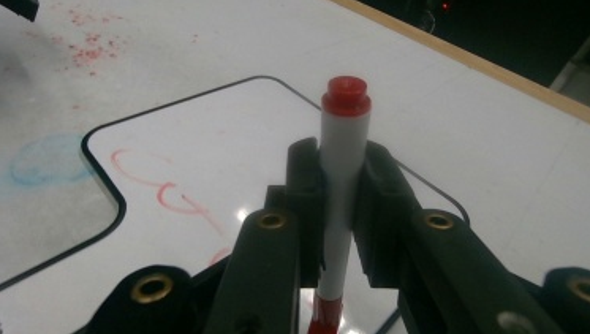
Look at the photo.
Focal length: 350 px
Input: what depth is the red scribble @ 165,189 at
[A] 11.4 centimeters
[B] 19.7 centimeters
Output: B
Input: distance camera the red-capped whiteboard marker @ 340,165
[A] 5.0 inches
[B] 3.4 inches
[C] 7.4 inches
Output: B
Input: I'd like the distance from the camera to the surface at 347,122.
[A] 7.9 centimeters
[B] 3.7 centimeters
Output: A
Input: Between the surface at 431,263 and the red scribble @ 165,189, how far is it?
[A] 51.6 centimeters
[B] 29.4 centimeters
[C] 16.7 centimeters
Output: C
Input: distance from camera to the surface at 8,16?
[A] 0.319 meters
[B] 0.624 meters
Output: A
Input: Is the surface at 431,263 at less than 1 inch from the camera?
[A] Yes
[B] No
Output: B
